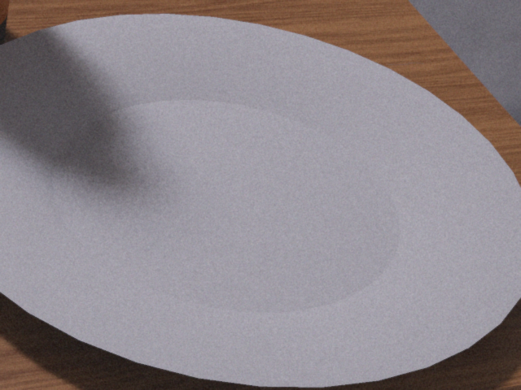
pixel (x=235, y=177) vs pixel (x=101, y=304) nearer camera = pixel (x=101, y=304)
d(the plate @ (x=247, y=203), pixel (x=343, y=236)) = 4 centimetres
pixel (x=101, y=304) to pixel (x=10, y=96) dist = 13 centimetres
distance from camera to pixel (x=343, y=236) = 62 centimetres
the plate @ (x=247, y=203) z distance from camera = 63 centimetres
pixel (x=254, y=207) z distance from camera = 63 centimetres
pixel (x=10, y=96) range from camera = 65 centimetres
